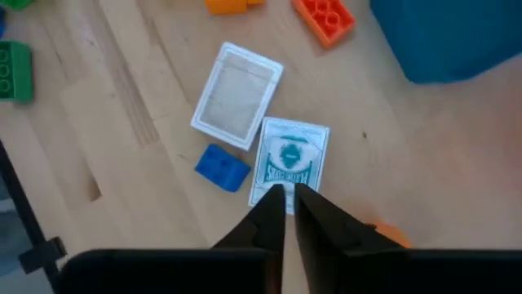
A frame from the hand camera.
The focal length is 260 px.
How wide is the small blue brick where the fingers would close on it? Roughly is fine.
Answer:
3 cm
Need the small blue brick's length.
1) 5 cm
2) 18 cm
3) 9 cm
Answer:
1
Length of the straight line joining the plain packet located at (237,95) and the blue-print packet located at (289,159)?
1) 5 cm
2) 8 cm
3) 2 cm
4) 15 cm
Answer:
2
